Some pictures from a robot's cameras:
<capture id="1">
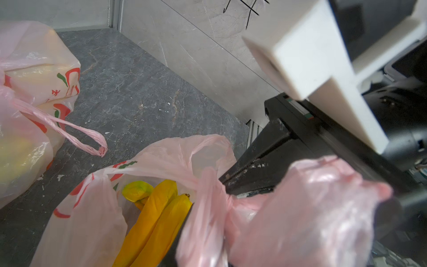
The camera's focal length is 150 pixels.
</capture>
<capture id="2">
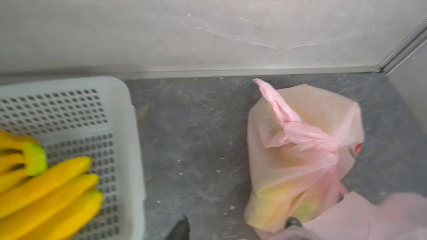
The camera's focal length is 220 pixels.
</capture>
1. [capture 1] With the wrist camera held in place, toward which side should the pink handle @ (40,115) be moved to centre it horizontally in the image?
Right.
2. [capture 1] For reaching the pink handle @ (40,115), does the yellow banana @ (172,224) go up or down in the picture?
Up.
